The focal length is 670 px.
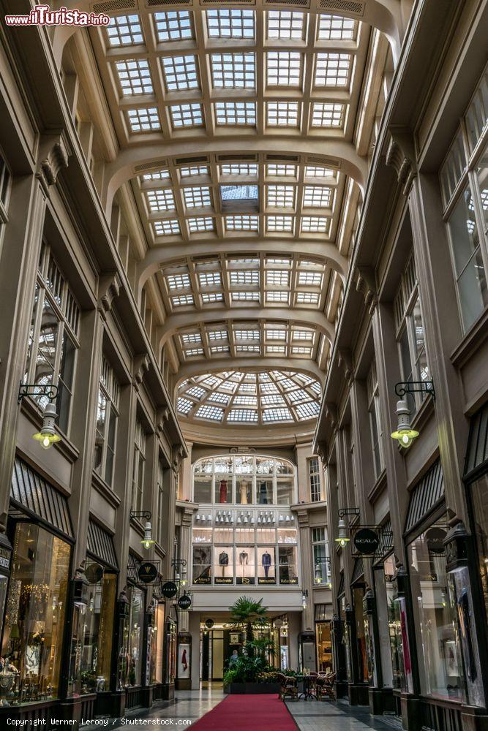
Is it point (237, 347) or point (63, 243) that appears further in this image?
point (237, 347)

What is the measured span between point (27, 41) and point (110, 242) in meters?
5.83

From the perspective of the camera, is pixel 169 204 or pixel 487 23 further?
pixel 169 204

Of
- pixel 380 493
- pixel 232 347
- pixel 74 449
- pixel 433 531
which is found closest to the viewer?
pixel 433 531

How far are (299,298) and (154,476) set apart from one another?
920 cm

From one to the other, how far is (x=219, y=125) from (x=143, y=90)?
242 cm

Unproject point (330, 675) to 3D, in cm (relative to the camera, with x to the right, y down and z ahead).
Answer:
(327, 1176, 2523)

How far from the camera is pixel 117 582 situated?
18.2 meters

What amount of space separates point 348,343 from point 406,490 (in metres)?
8.04

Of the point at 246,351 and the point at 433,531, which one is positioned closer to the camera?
the point at 433,531

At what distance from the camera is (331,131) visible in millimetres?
18375

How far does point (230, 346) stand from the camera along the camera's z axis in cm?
3106

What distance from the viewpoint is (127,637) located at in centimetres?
1886

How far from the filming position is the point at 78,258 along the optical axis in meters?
15.0

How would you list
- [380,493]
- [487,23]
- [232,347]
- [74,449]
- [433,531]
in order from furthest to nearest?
1. [232,347]
2. [380,493]
3. [74,449]
4. [433,531]
5. [487,23]

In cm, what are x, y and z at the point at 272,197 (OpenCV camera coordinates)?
(92, -542, 2142)

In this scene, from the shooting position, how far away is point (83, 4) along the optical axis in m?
13.0

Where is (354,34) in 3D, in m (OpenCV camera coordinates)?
(2.58, -7.72, 15.55)

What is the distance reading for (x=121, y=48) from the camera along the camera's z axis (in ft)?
50.9

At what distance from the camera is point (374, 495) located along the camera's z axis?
1898cm

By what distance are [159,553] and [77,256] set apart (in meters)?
15.2

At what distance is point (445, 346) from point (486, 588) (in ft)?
12.2

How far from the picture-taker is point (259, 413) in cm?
4288
